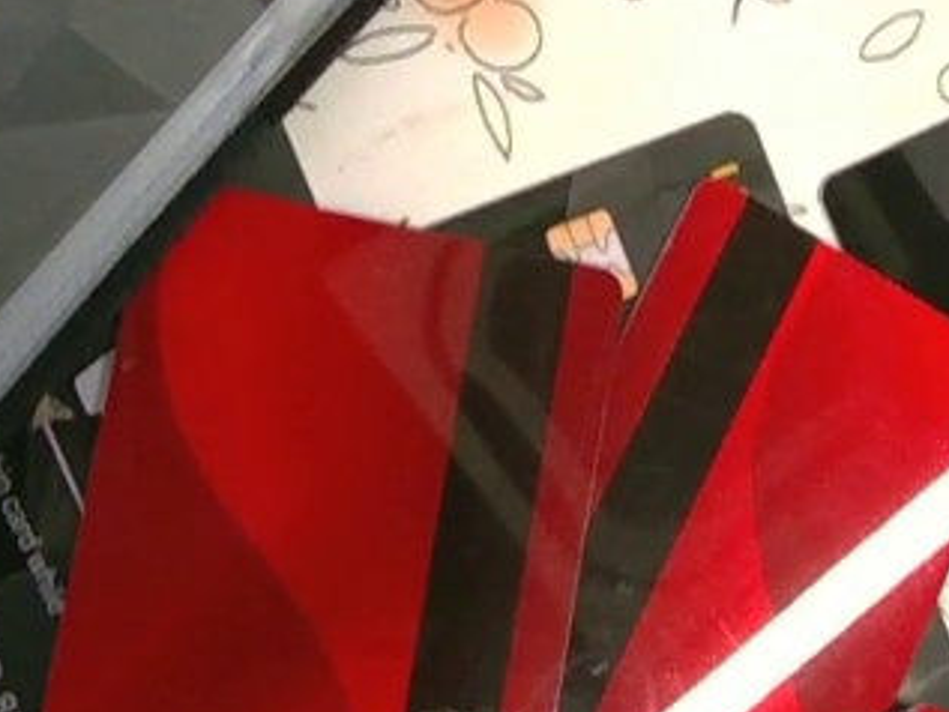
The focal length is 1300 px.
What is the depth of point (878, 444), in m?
0.17
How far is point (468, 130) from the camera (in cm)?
15.1
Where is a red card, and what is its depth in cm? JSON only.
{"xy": [345, 456], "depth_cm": 14.3}
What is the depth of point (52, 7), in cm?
12.6
